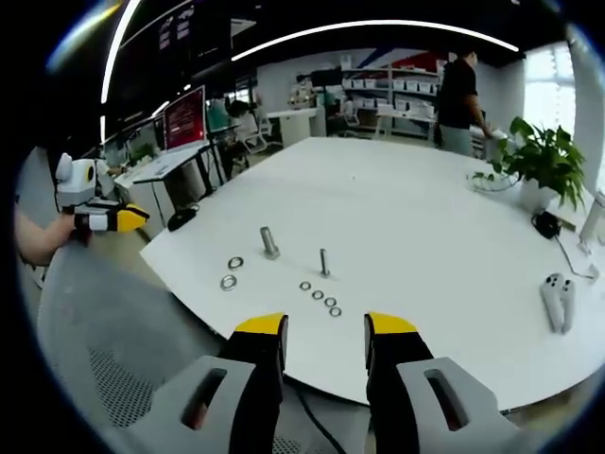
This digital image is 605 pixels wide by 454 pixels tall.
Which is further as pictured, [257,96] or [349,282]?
[257,96]

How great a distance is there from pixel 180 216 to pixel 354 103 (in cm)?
501.2

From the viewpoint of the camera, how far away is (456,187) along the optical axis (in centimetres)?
56.5

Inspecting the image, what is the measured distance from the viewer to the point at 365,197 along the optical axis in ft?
1.793

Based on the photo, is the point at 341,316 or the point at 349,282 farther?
the point at 349,282

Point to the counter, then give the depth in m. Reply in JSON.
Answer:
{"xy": [406, 227], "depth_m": 0.427}

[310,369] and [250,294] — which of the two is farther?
[250,294]

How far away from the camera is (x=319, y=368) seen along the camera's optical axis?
8.44 inches

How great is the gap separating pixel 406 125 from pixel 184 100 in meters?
4.753

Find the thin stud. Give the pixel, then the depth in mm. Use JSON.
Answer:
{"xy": [324, 262], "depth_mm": 325}

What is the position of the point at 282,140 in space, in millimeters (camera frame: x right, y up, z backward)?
(-656, 1590, -3413)

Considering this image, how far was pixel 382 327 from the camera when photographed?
8.5 centimetres

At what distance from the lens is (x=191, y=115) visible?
596 millimetres

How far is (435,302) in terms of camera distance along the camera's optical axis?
0.881 ft

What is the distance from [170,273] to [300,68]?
18.777 ft

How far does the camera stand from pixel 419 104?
3.571 meters

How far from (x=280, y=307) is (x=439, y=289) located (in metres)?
0.268

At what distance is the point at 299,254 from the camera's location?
39.1cm

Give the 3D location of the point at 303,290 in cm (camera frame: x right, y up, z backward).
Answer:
(-2.3, -10.7, -32.3)
